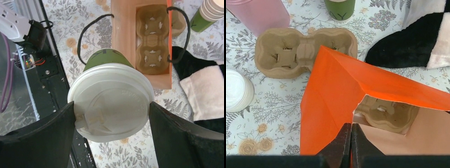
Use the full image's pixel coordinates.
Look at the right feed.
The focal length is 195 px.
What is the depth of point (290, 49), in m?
0.45
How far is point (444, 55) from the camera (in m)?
0.41
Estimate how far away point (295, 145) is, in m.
0.44
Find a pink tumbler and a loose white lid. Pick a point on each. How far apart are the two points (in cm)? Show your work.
Pink tumbler: at (255, 8), depth: about 37.7 cm
Loose white lid: at (228, 90), depth: about 42.1 cm
Gap across the image: about 17.8 cm
Depth gap = 42.1 - 37.7 = 4.4 cm
Straight-line distance = sqrt(gap across the image^2 + depth gap^2) = sqrt(17.8^2 + 4.4^2) = 18.3 cm
